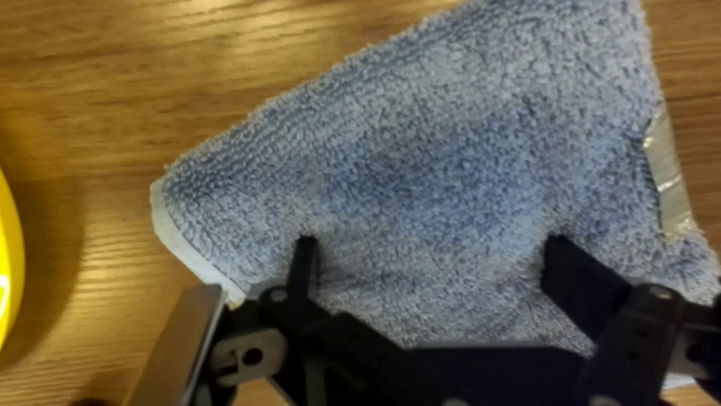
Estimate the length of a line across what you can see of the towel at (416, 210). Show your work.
True size ≈ 18.3 cm
Edge pixels: (197, 275), (671, 135)
Size in pixels = √((671 − 197)² + (275 − 135)²) = 494 px
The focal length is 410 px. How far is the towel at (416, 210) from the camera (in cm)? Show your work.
Depth = focal length × true size ÷ size in pixels = 410 × 18.3 ÷ 494 = 15.2 cm
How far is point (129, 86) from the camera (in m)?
0.152
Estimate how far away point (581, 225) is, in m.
0.155
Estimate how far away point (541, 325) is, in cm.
16.8
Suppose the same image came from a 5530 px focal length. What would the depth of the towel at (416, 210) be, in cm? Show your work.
Depth = focal length × true size ÷ size in pixels = 5530 × 18.3 ÷ 494 = 204.9 cm
